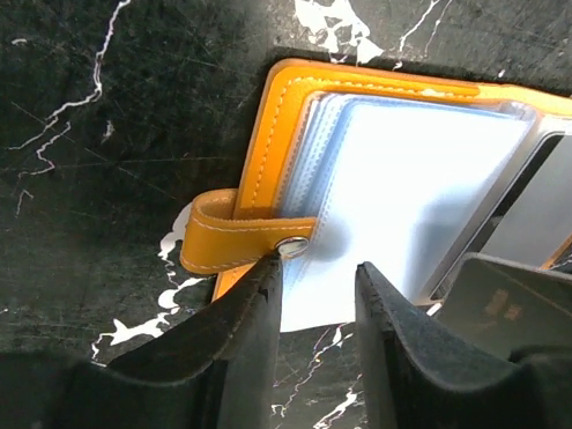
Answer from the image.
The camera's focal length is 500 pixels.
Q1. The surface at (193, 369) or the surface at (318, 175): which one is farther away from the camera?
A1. the surface at (318, 175)

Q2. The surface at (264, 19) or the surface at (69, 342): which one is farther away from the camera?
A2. the surface at (69, 342)

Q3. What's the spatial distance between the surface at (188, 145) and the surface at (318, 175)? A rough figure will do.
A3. approximately 0.03 m

